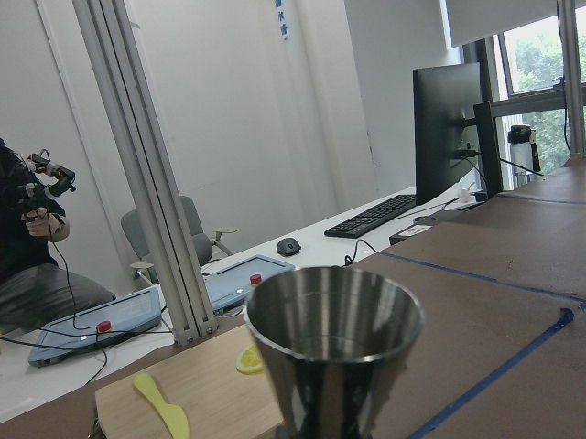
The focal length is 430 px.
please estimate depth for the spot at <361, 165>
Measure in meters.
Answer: approximately 2.53 m
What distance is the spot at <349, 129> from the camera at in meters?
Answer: approximately 2.52 m
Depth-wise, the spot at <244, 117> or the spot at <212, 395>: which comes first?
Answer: the spot at <212, 395>
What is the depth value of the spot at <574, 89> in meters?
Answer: approximately 1.19 m
